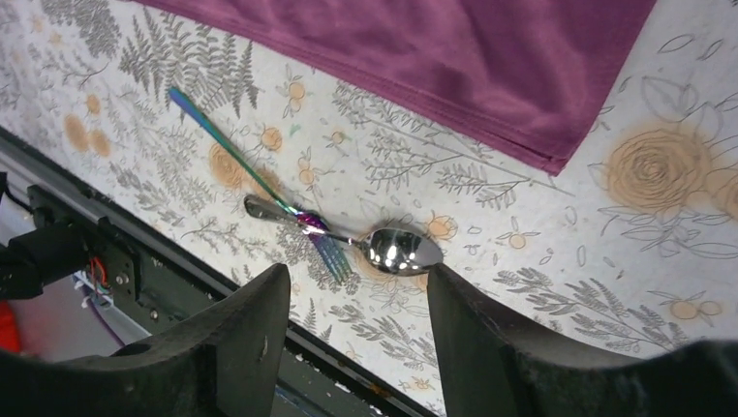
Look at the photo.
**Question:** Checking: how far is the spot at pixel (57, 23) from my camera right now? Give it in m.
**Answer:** 0.384m

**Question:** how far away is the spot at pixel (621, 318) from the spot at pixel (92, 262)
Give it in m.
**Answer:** 0.537m

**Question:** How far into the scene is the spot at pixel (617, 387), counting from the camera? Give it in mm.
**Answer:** 44mm

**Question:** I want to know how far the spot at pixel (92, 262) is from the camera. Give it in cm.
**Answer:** 48.9cm

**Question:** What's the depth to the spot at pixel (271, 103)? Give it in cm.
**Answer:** 29.9cm

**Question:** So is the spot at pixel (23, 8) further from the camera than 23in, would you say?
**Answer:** No

